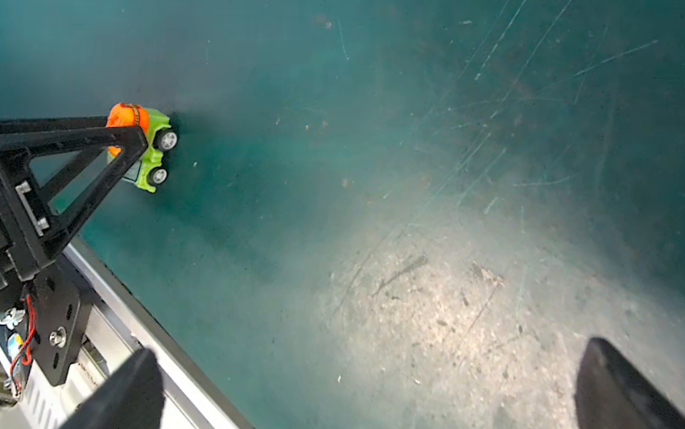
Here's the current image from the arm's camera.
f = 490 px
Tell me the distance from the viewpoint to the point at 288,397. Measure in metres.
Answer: 0.274 metres
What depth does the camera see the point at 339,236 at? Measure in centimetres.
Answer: 25.1 centimetres
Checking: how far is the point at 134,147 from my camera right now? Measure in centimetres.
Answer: 29.1 centimetres
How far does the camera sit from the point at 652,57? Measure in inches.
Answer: 6.5 inches
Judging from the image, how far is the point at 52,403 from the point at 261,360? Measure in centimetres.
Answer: 22.5 centimetres
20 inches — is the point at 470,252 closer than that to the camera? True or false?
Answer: true
